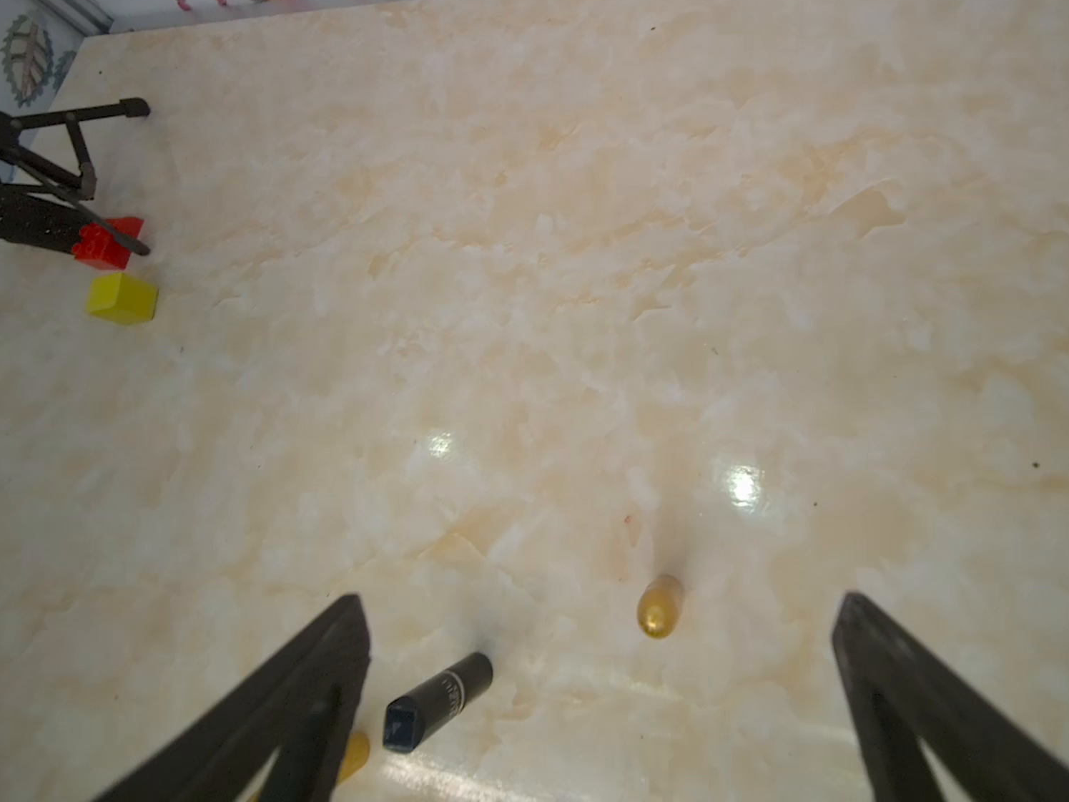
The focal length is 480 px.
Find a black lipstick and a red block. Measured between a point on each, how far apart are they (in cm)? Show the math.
Black lipstick: pixel (438, 700), depth ≈ 22.4 cm
Red block: pixel (109, 241), depth ≈ 41.6 cm
Offset across the image ≈ 42.7 cm
Depth offset = 41.6 - 22.4 = 19.2 cm
Distance = sqrt(offset across the image^2 + depth offset^2) = sqrt(42.7^2 + 19.2^2) = 46.8 cm
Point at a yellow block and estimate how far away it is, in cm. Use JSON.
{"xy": [122, 298], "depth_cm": 38.6}
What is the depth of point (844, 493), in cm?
26.6
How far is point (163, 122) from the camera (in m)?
0.478
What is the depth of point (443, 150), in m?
0.396
